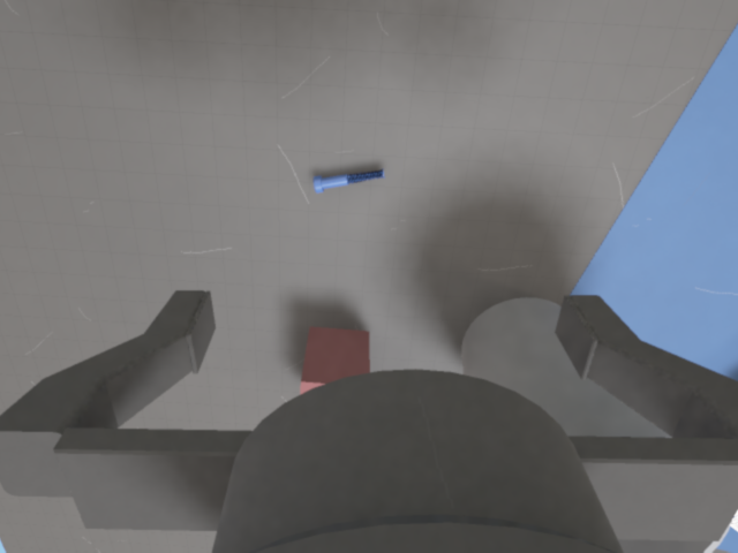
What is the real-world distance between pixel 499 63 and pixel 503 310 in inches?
4.68

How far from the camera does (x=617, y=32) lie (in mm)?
214

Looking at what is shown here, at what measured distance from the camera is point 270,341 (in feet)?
0.948

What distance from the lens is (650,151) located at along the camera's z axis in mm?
238

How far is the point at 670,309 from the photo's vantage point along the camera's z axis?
0.280 metres

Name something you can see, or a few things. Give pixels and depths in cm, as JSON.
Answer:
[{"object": "bolt", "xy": [345, 180], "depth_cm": 23.6}]

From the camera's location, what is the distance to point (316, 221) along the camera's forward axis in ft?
0.831

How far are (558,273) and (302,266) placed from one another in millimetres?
132

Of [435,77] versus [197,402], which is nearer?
[435,77]

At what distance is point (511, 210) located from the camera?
0.825 feet

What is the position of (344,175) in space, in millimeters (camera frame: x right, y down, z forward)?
(-12, -47, 237)

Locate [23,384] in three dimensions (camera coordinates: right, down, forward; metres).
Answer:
(-0.212, 0.066, 0.304)

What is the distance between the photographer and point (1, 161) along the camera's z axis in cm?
23.6

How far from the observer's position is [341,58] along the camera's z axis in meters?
0.217

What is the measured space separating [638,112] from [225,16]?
0.181 m

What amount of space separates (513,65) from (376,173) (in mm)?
73
